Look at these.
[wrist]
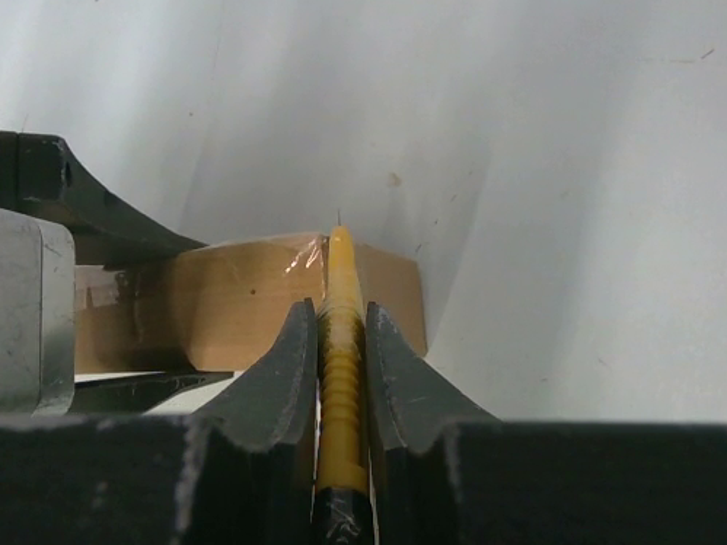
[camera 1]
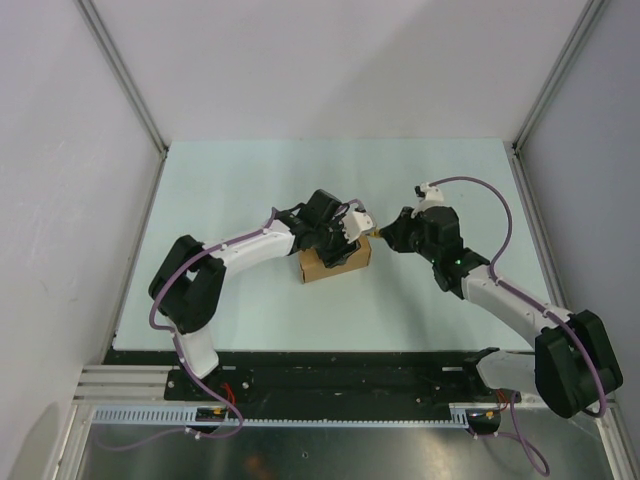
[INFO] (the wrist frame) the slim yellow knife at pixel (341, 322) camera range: 135 mm
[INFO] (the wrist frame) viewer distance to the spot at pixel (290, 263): 216 mm
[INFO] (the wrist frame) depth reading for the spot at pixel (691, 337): 236 mm
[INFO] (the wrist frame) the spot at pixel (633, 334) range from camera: 246 mm
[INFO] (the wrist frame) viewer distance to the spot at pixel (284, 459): 62 mm
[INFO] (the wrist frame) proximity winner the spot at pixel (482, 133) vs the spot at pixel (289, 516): the spot at pixel (289, 516)
